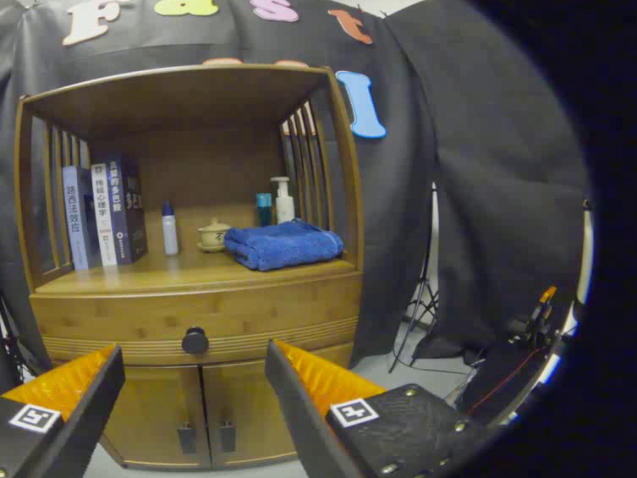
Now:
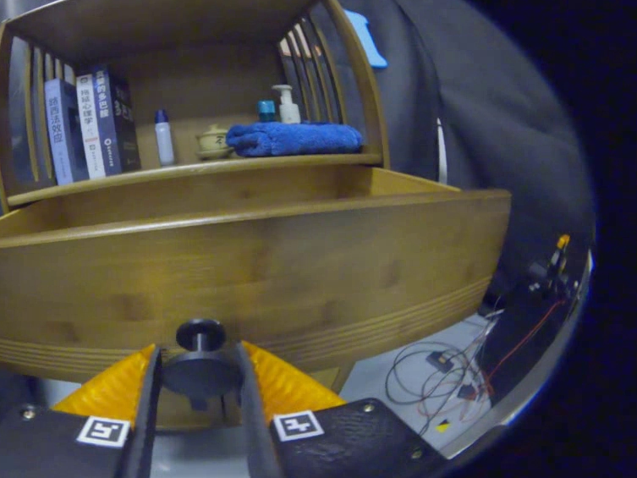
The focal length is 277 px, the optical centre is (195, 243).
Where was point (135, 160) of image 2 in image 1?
[143, 247]
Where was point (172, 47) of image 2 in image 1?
[181, 131]
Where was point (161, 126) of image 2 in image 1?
[167, 219]
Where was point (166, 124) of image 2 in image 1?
[172, 217]
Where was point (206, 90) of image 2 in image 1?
[210, 178]
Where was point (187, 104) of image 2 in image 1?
[192, 191]
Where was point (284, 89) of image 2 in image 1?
[281, 181]
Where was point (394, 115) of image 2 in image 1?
[388, 189]
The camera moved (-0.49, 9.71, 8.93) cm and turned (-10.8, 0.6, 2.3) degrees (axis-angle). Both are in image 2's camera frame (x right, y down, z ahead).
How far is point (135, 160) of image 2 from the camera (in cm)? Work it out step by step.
In image 1: (143, 247)
Lens distortion: too large to triangulate
Depth by eye ≈ 60.3 cm
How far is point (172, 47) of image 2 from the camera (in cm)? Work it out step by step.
In image 1: (181, 131)
Lens distortion: too large to triangulate
Depth by eye ≈ 53.6 cm
